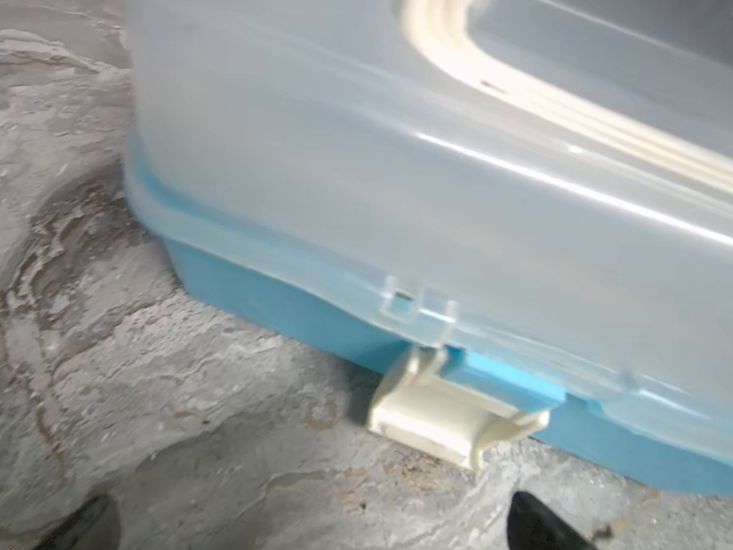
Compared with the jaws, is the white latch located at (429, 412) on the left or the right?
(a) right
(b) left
a
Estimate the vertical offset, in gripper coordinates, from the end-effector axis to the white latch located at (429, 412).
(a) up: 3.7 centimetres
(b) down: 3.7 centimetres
b
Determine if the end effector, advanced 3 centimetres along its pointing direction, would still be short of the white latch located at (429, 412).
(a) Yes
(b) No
a
